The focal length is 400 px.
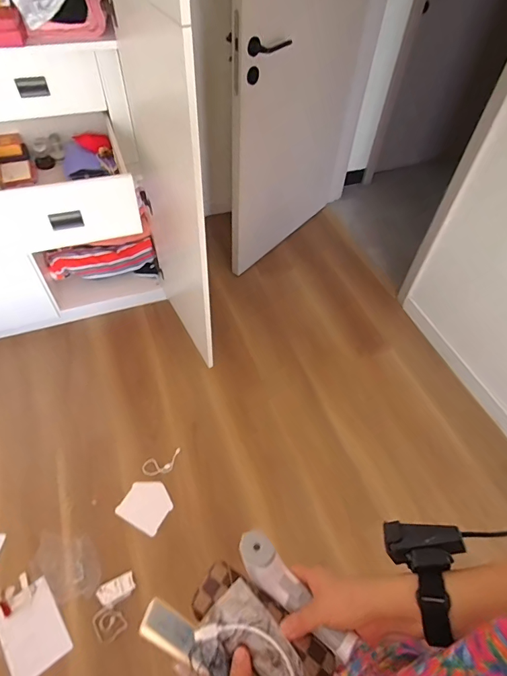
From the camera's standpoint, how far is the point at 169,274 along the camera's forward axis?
1.76m

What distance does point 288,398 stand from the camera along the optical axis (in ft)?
5.27

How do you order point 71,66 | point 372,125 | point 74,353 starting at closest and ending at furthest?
point 71,66
point 74,353
point 372,125

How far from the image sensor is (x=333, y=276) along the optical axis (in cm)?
218.4

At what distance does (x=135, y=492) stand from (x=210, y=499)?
0.835 feet

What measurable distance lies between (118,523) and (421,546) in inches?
44.63

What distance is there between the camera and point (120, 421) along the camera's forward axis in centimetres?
147.4

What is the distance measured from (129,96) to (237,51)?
38.9cm

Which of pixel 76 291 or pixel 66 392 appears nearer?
pixel 66 392

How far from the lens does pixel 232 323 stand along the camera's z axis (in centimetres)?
187.0

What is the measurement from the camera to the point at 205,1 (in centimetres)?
166.4

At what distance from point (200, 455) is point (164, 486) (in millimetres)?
158

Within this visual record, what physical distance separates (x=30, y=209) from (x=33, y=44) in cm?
49.9

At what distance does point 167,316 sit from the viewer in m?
1.84

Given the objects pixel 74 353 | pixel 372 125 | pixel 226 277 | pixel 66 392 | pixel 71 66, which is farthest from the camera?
pixel 372 125

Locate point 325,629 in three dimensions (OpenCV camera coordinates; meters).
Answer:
(0.073, 0.294, 0.400)

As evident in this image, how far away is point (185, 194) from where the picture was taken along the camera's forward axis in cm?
144.1

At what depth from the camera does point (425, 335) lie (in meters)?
2.04

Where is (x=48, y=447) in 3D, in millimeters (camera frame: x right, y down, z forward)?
(-728, 387, 1406)

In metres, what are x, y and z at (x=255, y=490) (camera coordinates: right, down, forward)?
(0.006, 0.537, 1.398)

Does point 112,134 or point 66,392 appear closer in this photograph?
point 112,134

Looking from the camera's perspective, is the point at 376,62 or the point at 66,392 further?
the point at 376,62

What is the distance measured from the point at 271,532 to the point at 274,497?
0.11 meters
